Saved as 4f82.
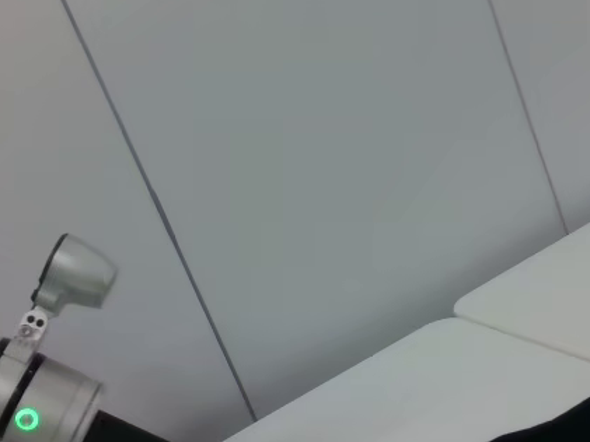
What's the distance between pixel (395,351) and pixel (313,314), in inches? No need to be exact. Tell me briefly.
The straight-line distance between pixel (395,351) and pixel (313,314) is 4 inches.

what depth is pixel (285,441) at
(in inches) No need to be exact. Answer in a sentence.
In this image, the depth of pixel (285,441) is roughly 28 inches.

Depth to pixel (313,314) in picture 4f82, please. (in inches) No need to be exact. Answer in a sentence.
Pixel (313,314) in picture 4f82 has a depth from the camera of 33 inches.

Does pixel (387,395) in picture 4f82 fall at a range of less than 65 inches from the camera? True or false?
true

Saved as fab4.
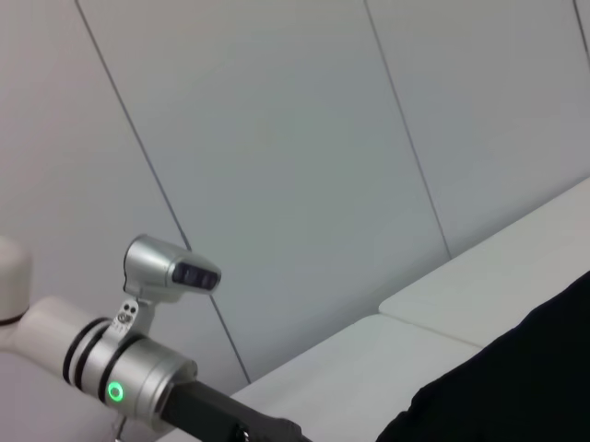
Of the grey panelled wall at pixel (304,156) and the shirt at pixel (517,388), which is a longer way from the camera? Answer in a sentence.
Looking at the grey panelled wall at pixel (304,156) and the shirt at pixel (517,388), the one further back is the grey panelled wall.

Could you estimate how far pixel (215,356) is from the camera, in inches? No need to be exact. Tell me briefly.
The camera is separated from pixel (215,356) by 32 inches.

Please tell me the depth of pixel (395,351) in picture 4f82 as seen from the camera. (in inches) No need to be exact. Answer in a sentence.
The estimated depth of pixel (395,351) in picture 4f82 from the camera is 31 inches.

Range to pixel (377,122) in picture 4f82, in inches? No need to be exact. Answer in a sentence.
Relative to the camera, pixel (377,122) in picture 4f82 sits at a depth of 32 inches.

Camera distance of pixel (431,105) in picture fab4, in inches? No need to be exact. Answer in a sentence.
The distance from the camera to pixel (431,105) in picture fab4 is 35 inches.

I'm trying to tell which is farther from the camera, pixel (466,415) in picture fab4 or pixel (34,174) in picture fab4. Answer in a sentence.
Between pixel (466,415) in picture fab4 and pixel (34,174) in picture fab4, the greater distance from the camera belongs to pixel (34,174) in picture fab4.

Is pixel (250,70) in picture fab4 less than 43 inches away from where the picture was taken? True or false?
true

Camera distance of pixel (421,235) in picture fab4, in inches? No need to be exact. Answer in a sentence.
Seen from the camera, pixel (421,235) in picture fab4 lies at a depth of 36 inches.

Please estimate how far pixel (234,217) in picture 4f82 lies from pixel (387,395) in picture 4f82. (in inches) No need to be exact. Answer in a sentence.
The distance separating pixel (234,217) in picture 4f82 and pixel (387,395) in picture 4f82 is roughly 8 inches.

